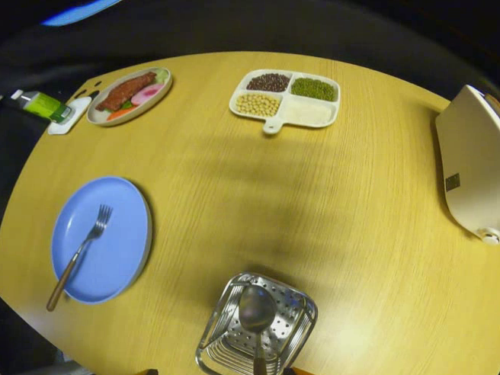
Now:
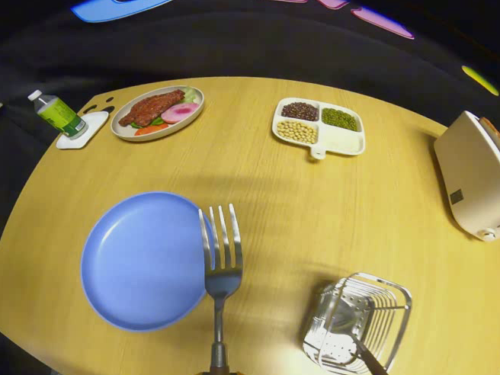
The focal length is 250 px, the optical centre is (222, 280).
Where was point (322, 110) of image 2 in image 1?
[294, 80]
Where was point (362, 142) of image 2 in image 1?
[334, 113]
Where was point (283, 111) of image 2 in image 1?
[250, 84]
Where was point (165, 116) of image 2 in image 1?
[134, 99]
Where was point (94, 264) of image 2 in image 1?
[62, 244]
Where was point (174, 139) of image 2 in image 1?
[139, 121]
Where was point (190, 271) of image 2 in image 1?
[132, 253]
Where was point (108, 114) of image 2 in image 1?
[91, 100]
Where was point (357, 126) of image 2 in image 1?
[333, 96]
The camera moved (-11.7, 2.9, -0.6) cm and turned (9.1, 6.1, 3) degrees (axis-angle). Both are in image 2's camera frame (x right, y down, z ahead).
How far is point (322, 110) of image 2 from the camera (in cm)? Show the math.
Same point in image 1: (294, 80)
Lens distortion: too large to triangulate
Estimated depth ≈ 32.8 cm
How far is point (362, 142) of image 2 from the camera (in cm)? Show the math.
Same point in image 1: (334, 113)
Lens distortion: too large to triangulate
Estimated depth ≈ 30.0 cm
